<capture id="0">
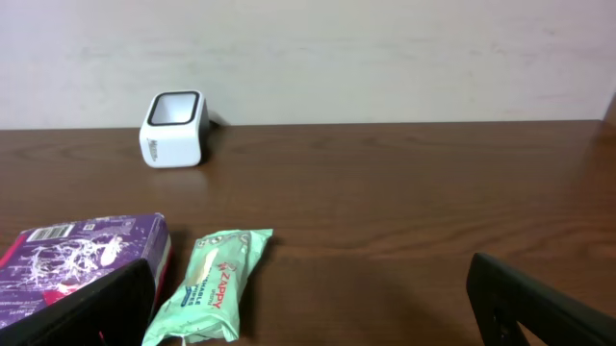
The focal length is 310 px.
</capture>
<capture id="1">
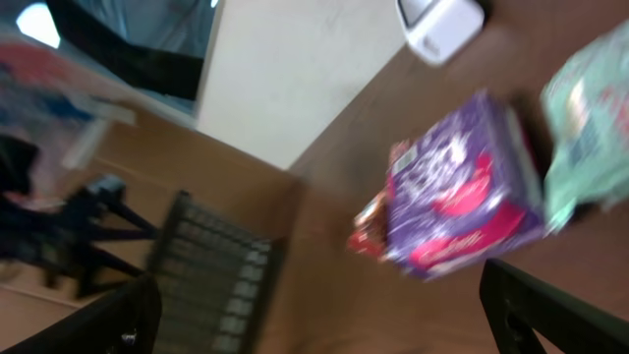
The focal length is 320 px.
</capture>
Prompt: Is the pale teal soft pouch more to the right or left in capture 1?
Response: right

